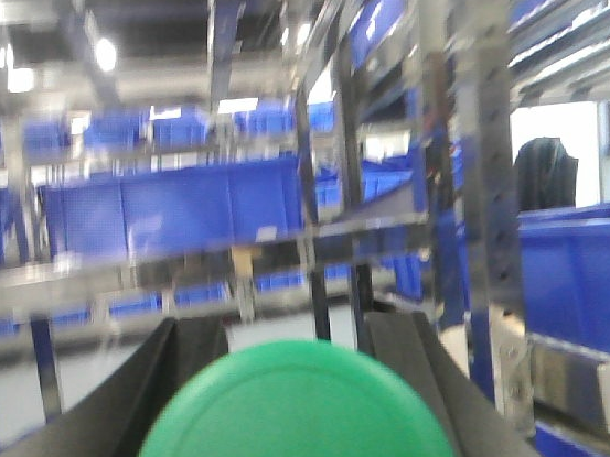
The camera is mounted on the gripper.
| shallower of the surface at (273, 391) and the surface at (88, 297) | the surface at (273, 391) |
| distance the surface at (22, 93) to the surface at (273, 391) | 117 cm |
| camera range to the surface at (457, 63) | 67 cm |
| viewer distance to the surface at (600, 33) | 101 cm |
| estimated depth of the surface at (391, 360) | 10 cm |
